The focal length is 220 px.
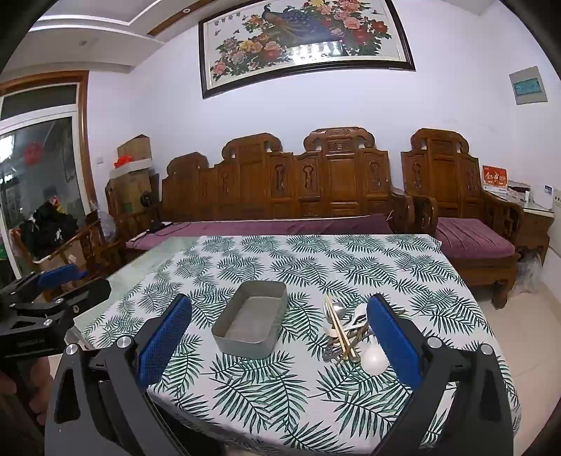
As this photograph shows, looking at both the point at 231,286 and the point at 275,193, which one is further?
the point at 275,193

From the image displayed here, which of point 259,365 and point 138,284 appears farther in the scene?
point 138,284

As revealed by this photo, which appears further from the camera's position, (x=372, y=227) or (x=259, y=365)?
(x=372, y=227)

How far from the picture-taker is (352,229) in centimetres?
125.3

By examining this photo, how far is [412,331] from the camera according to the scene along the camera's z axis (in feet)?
0.240

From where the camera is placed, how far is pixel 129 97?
1794 millimetres

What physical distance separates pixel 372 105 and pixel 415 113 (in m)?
0.343

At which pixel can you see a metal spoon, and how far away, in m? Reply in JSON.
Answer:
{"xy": [337, 310], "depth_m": 0.459}

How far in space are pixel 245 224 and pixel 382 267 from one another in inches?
45.53

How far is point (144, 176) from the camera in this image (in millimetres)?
1906

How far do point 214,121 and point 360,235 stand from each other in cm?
160.5

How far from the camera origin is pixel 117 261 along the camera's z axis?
1.619 meters

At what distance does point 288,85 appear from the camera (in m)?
1.396

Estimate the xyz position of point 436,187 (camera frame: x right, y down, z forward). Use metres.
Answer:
(1.138, -0.354, 1.237)

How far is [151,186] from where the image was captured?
2022 mm

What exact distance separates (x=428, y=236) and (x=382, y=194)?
0.686 m

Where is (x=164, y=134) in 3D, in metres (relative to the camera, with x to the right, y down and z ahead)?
(-1.221, -1.083, 1.881)

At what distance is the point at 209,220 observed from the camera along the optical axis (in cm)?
187.1
